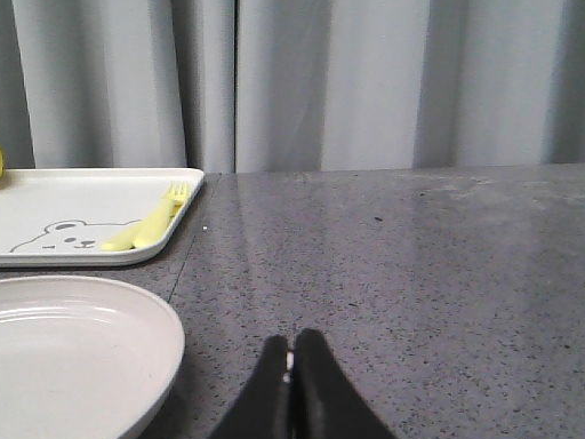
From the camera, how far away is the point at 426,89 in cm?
70.6

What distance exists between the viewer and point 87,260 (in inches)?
17.03

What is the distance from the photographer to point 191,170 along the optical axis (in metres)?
0.665

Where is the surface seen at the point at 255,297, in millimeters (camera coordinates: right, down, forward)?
(-26, 54, 390)

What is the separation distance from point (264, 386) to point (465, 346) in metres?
0.262

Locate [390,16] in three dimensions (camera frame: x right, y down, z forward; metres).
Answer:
(0.116, -0.241, 0.674)

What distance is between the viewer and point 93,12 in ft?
2.211

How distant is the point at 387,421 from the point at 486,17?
0.578 meters

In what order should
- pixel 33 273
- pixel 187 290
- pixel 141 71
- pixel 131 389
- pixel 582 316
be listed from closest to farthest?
pixel 131 389
pixel 582 316
pixel 187 290
pixel 33 273
pixel 141 71

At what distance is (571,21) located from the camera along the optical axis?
690 millimetres

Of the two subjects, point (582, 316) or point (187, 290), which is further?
point (187, 290)

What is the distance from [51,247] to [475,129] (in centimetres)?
53.3

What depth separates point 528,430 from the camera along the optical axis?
0.851 ft

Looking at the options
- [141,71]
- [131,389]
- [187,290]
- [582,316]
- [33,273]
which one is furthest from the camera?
[141,71]

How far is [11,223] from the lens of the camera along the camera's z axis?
53.3 cm

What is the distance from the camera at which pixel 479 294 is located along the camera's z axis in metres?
0.388

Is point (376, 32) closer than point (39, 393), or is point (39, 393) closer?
point (39, 393)

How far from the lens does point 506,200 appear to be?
58.7 cm

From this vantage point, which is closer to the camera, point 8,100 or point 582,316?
point 582,316

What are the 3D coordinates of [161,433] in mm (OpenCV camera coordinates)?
(-60, 99, 260)

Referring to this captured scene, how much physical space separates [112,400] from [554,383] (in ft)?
0.740

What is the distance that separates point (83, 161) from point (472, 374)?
58.7 centimetres

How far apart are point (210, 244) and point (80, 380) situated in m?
0.200
